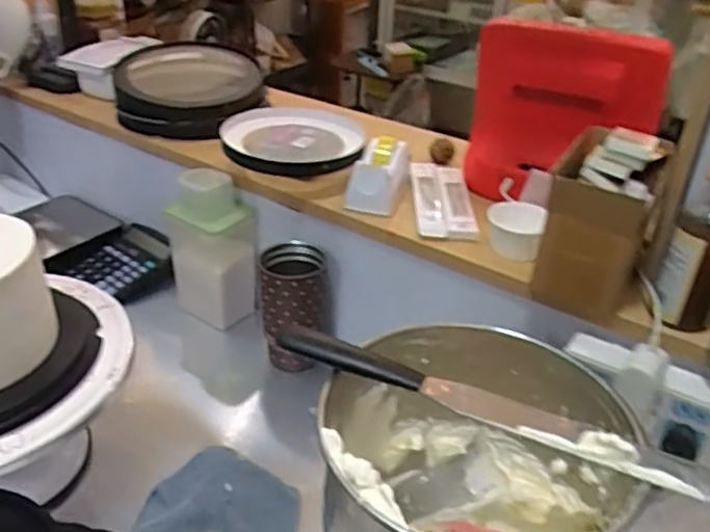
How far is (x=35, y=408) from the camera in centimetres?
56.3

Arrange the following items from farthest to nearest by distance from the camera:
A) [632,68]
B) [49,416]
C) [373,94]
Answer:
[373,94] → [632,68] → [49,416]

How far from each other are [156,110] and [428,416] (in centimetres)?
59.4

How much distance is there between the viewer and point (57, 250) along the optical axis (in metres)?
1.017

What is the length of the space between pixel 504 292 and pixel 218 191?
14.62 inches

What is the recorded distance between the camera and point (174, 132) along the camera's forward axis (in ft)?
3.126

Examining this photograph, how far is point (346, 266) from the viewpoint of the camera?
0.808 m

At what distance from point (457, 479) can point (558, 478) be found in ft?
0.324

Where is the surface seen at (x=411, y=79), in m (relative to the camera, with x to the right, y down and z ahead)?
(0.215, -0.718, 2.583)

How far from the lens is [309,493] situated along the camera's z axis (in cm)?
68.4

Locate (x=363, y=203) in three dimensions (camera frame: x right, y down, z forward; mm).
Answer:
(9, -71, 758)

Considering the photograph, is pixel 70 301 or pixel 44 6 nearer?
pixel 70 301

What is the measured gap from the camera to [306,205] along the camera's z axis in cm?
81.0

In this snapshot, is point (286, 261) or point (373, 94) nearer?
point (286, 261)

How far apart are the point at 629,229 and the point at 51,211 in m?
0.964

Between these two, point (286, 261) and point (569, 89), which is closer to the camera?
point (569, 89)

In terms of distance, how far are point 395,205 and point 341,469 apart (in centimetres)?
41.5

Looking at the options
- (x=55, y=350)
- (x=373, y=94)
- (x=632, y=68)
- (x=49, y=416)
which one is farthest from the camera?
(x=373, y=94)

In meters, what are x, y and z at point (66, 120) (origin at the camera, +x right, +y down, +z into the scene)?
(-0.480, -0.243, 1.087)

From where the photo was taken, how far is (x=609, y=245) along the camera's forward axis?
0.591m

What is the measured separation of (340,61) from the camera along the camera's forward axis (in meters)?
2.764

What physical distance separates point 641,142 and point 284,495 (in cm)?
47.9

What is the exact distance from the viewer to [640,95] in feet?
2.366
